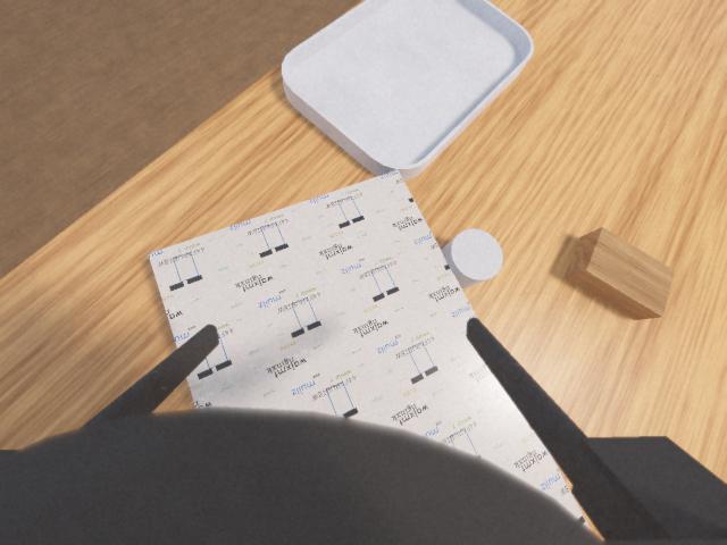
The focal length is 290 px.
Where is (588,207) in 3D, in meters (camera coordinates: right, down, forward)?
(0.188, -0.055, 0.246)

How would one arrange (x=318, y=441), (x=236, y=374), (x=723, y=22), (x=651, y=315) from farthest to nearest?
(x=723, y=22) → (x=651, y=315) → (x=236, y=374) → (x=318, y=441)

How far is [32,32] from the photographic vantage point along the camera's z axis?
1.077 m

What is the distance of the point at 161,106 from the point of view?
3.484 feet

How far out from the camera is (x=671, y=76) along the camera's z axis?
30.5 centimetres

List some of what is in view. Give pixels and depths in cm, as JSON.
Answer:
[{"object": "book", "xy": [347, 326], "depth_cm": 17.4}, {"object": "block", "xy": [620, 275], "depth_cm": 20.7}, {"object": "tray", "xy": [404, 77], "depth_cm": 25.5}, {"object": "cylinder", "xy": [474, 257], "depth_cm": 19.2}]

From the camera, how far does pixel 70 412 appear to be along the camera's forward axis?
0.163 metres

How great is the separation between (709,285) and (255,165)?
0.374 meters

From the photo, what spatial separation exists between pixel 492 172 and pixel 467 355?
155 millimetres

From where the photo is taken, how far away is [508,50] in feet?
0.919

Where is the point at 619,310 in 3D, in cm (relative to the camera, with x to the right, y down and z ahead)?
(19.3, 2.9, 22.1)

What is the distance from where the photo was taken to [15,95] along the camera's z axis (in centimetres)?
100.2

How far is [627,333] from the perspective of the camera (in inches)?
8.60

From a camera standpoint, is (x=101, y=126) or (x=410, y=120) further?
(x=101, y=126)

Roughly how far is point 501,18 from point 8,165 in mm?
1427

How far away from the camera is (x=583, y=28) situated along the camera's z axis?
307mm

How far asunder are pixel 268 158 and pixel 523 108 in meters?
0.230

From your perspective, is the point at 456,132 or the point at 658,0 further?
the point at 658,0
